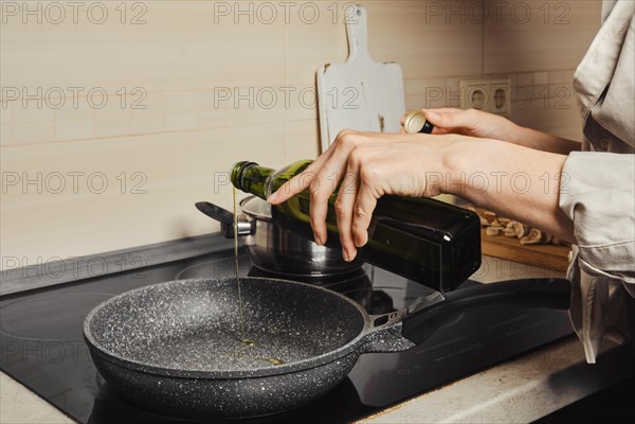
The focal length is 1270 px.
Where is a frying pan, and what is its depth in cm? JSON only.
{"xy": [283, 329], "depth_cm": 128.3}
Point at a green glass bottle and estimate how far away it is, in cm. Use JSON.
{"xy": [392, 228], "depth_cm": 116.6}
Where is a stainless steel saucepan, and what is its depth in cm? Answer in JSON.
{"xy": [278, 243], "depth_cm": 141.8}
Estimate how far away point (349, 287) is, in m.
1.42
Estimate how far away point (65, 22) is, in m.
1.36
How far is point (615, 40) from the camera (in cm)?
109.4
